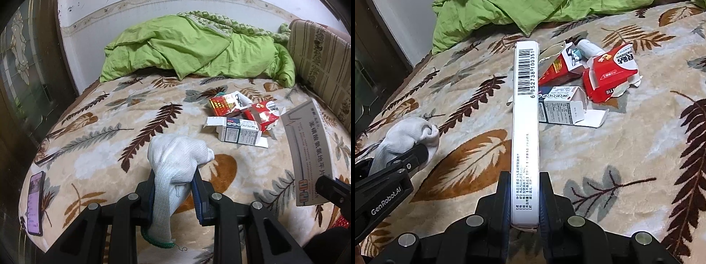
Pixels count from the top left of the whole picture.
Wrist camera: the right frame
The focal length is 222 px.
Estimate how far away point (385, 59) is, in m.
1.035
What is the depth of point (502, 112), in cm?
36.8
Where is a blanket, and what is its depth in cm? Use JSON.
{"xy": [687, 159], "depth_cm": 17.0}
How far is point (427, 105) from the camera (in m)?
0.504
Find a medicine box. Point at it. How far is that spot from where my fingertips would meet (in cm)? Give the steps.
Where the fingertips would meet: at (523, 180), depth ≈ 12.9 cm
Medicine box: at (525, 123), depth ≈ 11.5 cm
Ahead = object depth − fingertip depth = 11.5 − 12.9 = -1.4 cm
Right of the fingertips ≈ 0.1 cm
Down from the fingertips ≈ -3.4 cm
Total distance = √(ahead² + right² + down²) = √((-1.4)² + 0.1² + (-3.4)²) = 3.7 cm
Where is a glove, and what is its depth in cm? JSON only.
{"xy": [409, 139], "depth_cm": 20.4}
